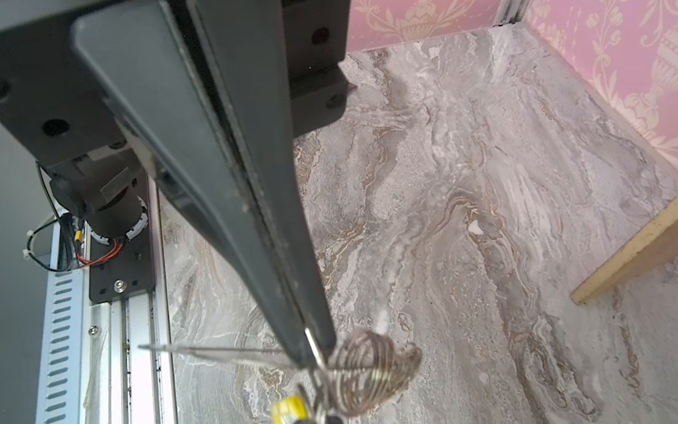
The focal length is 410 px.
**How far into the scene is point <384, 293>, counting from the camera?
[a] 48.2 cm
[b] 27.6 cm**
a

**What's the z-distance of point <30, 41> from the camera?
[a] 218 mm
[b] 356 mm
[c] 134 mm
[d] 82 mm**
d

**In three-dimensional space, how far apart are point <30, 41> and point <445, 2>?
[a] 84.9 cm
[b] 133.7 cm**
a

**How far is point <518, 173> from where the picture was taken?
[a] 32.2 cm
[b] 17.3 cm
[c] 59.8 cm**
c

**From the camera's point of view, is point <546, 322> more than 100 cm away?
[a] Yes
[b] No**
b

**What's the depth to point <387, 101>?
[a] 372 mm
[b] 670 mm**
b

